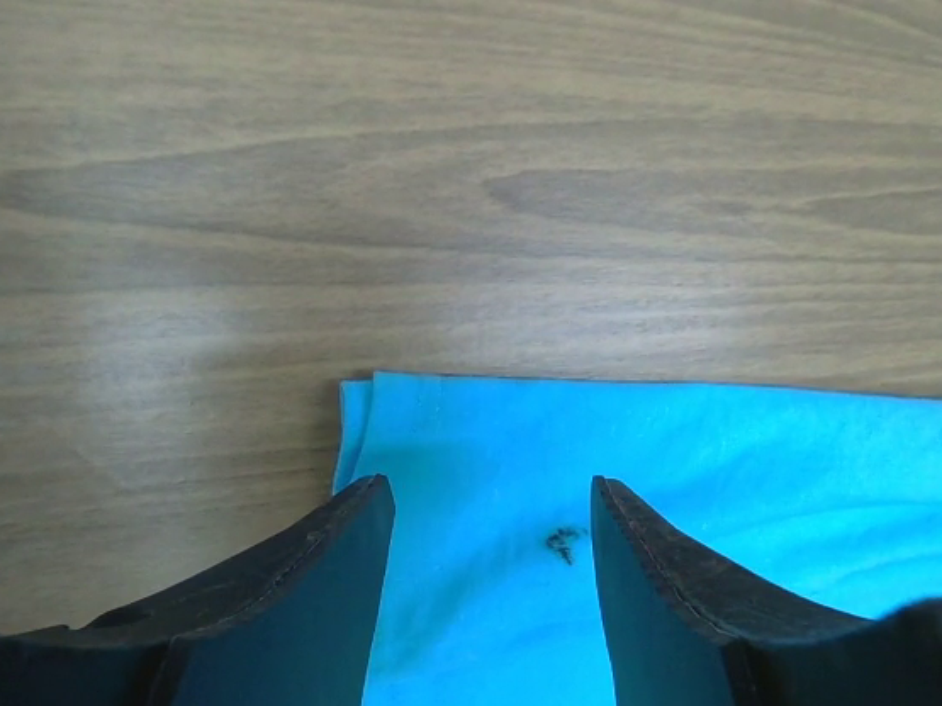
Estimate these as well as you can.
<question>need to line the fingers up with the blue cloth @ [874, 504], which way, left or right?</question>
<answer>right</answer>
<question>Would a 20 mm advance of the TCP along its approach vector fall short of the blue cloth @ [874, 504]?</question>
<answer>yes</answer>
